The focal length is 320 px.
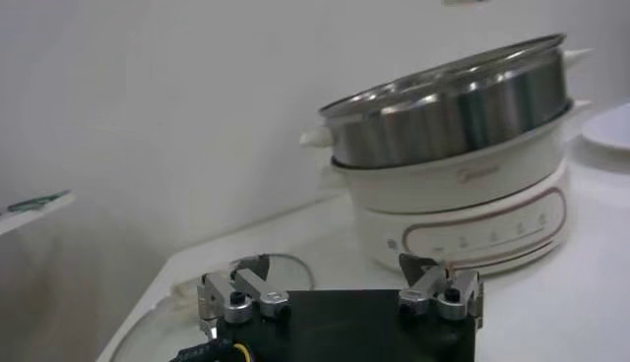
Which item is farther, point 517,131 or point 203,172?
point 203,172

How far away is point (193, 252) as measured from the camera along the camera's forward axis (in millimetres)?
721

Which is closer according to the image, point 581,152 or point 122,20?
point 581,152

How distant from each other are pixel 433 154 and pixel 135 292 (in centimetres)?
79.3

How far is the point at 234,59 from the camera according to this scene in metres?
0.681

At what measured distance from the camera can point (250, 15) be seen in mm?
663

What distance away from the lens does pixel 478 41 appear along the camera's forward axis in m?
0.713

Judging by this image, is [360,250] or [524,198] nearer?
[524,198]

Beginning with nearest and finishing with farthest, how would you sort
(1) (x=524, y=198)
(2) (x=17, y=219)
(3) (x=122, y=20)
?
(1) (x=524, y=198), (2) (x=17, y=219), (3) (x=122, y=20)

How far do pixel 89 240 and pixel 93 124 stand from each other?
10.71 inches

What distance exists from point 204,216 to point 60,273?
0.372m

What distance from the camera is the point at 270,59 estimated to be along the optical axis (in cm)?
68.9

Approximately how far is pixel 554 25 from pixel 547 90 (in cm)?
58.9

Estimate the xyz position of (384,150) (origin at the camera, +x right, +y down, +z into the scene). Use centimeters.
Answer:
(7.0, -3.6, 34.4)

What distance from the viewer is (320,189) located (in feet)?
2.529

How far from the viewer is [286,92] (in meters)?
0.709

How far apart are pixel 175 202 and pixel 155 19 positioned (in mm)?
388

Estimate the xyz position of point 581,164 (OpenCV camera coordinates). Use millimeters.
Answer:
(431, -31, 524)

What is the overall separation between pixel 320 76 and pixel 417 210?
45.4 centimetres

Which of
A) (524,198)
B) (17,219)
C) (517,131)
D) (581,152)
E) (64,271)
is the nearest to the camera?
(517,131)

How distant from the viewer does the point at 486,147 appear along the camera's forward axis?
0.300 m

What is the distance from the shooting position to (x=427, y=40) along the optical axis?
706 mm

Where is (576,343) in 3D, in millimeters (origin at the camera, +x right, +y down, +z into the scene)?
(211, 130, 261)
